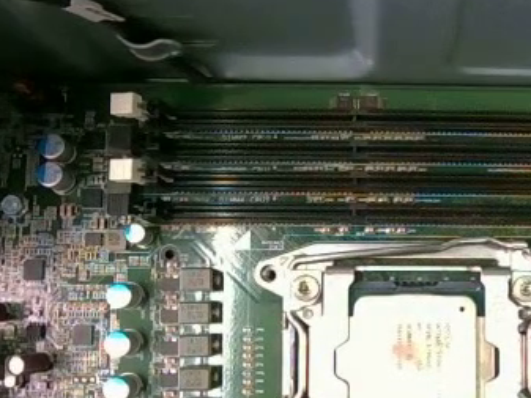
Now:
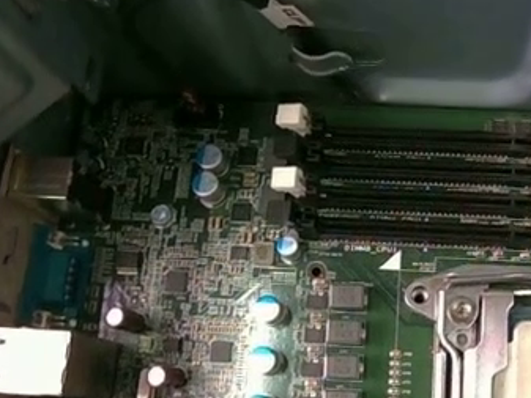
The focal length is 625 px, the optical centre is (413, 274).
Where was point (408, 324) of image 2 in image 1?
[259, 302]
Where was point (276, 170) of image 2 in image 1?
[112, 163]
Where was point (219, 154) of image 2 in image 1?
[62, 143]
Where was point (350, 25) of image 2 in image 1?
[168, 15]
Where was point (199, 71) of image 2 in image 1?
[29, 60]
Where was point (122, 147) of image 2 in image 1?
out of view
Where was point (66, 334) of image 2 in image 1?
out of view
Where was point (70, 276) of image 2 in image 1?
out of view
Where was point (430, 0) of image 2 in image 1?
out of view
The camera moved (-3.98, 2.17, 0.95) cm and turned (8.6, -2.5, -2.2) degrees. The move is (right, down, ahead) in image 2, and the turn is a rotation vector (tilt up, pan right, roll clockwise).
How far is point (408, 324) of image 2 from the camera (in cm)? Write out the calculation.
Same point in image 1: (259, 302)
Lens distortion: small
With the camera's turn undone = (259, 302) rotated by (-8.6, 2.5, 2.2) degrees = (282, 391)
Parallax in x = 282 − 408 = -126 px
Pixels from centre = 282 − 413 = -131 px
Depth = (focal length × move right − pixels from centre × move ahead) / parallax = (625 × (-3.98) − (-131) × 0.95) / (-126) = (-2487.5 − (-124.45)) / (-126) = -2363.05 / (-126) = 18.8 cm
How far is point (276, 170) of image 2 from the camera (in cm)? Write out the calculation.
Same point in image 1: (112, 163)
Lens distortion: small
With the camera's turn undone = (112, 163) rotated by (-8.6, 2.5, 2.2) degrees = (152, 249)
Parallax in x = 152 − 276 = -124 px
Pixels from centre = 152 − 413 = -261 px
Depth = (focal length × move right − pixels from centre × move ahead) / parallax = (625 × (-3.98) − (-261) × 0.95) / (-124) = (-2487.5 − (-247.95)) / (-124) = -2239.55 / (-124) = 18.1 cm
